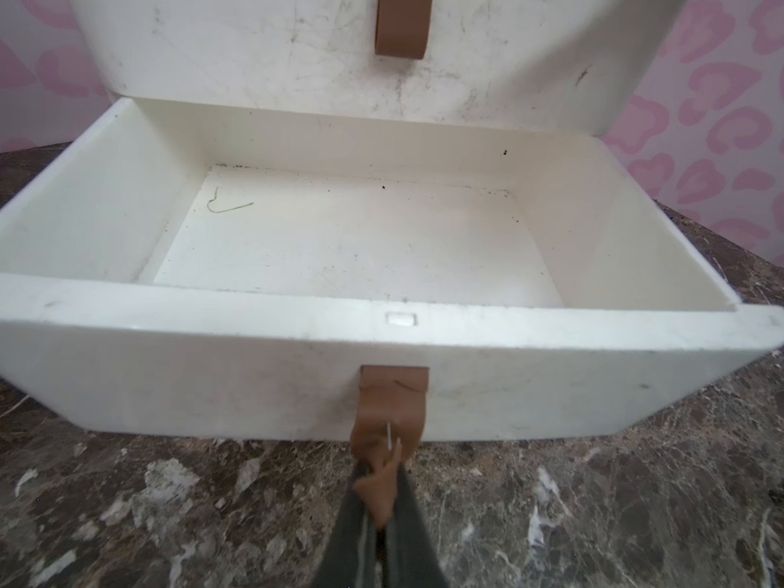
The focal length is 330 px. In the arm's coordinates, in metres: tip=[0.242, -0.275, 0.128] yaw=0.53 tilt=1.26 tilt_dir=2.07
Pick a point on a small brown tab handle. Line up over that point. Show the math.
Small brown tab handle: at (401, 39)
Going straight down, the gripper lands at: (357, 554)
Error right in the picture ≈ 0.001 m
Error up in the picture ≈ 0.126 m
Picture right, in the arm's axes = (cos(yaw), sin(yaw)) = (cos(0.53), sin(0.53)) = (0.863, 0.506)
Picture up, in the arm's axes = (-sin(yaw), cos(yaw)) = (-0.506, 0.863)
Move = error right × picture right + error up × picture up = 0.001 × (0.863, 0.506) + 0.126 × (-0.506, 0.863) = (-0.063, 0.109) m
New position = tip + move = (0.242, -0.275) + (-0.063, 0.109) = (0.179, -0.166) m
Length of the move = √((-0.063)² + 0.109²) = 0.126 m
Lined up before the move (within 0.02 m)? 0.126 ≥ 0.02, so no
